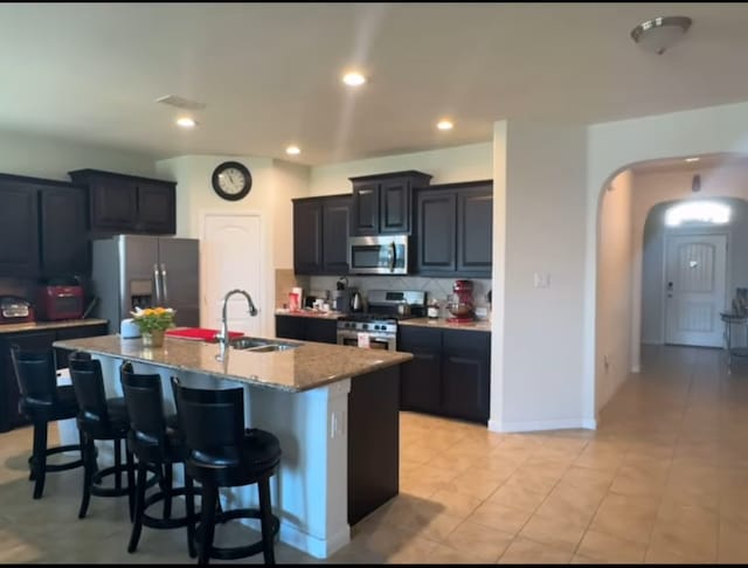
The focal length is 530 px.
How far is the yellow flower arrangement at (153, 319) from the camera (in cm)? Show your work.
Edges: (131, 317), (175, 315)
Real size ≈ 28.0 cm
Apparent size = √((175 − 131)² + (317 − 315)²) = 44 px
Depth = focal length × real size ÷ apparent size = 530 × 28.0 ÷ 44 = 337.3 cm
